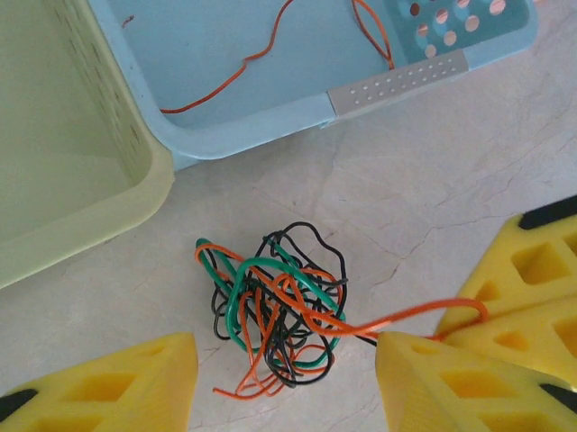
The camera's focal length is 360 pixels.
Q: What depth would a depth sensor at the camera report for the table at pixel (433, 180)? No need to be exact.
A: 259mm
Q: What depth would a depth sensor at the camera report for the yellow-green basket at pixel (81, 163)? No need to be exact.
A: 174mm
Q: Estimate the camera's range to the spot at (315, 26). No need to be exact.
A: 229mm
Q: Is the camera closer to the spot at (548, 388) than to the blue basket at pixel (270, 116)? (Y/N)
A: Y
